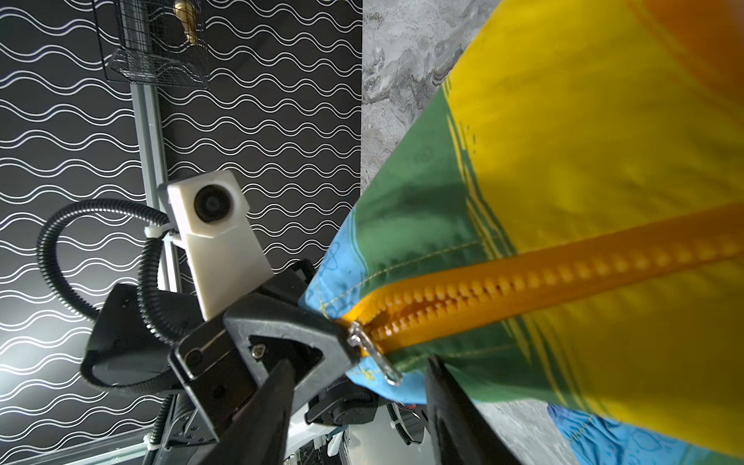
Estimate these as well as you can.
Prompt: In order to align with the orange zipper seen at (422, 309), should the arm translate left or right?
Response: right

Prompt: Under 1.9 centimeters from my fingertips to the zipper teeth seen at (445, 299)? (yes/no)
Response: No

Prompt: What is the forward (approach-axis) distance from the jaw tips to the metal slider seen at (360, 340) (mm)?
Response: 7

